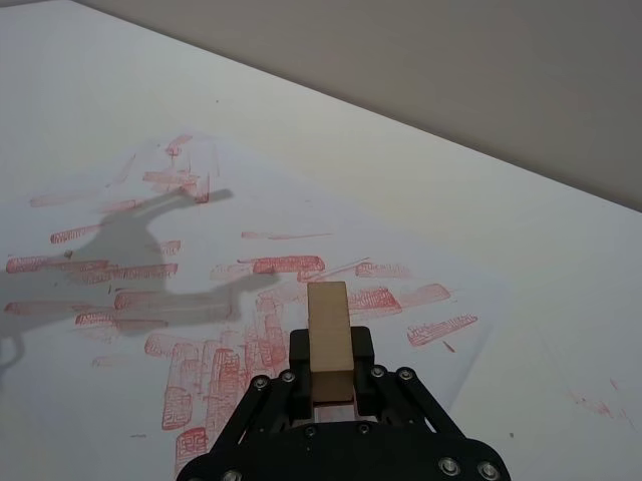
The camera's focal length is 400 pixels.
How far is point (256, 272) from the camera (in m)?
0.23
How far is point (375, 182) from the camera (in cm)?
30.2
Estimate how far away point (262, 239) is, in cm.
25.0
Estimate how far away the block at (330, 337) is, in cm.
16.3
